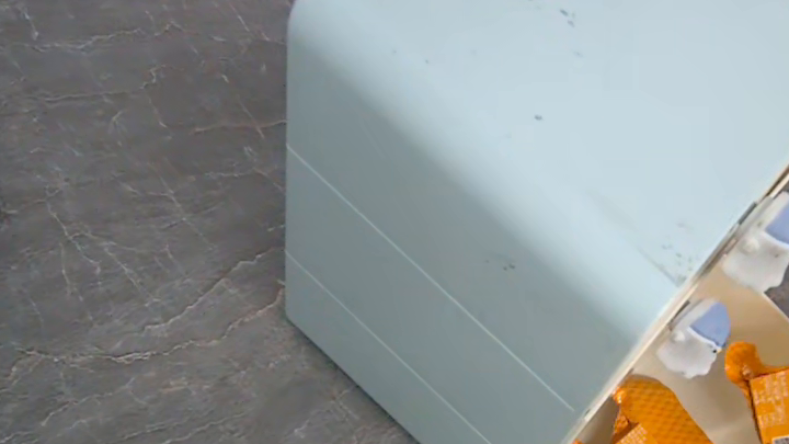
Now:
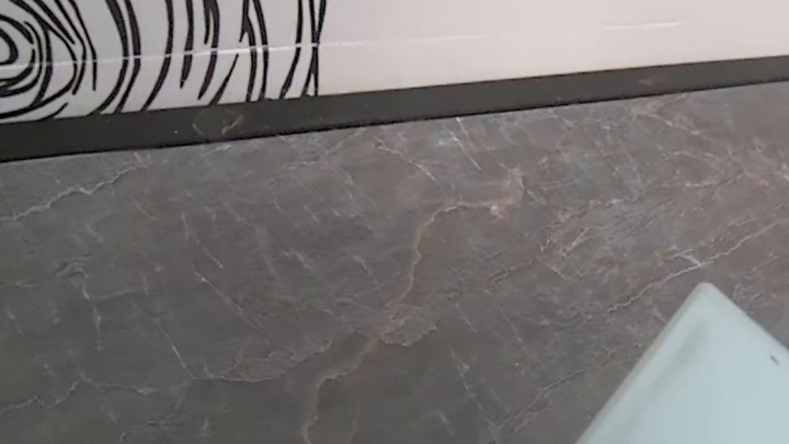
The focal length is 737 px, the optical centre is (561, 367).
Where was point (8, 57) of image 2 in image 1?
out of view
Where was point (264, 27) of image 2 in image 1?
out of view
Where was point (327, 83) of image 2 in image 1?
out of view
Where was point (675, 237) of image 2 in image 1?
hidden
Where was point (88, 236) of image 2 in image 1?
out of view
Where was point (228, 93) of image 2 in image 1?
out of view
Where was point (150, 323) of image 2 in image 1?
[222, 0]
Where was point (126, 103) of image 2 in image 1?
out of view
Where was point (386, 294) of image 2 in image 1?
hidden
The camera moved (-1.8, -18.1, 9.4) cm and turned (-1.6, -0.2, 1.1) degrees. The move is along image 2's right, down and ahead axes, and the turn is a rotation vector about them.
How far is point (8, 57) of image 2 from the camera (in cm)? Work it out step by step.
Match in image 1: out of view, so can't triangulate
Estimated depth ~ 33.3 cm
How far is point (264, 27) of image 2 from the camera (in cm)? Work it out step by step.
Match in image 1: out of view, so can't triangulate
Estimated depth ~ 37.9 cm
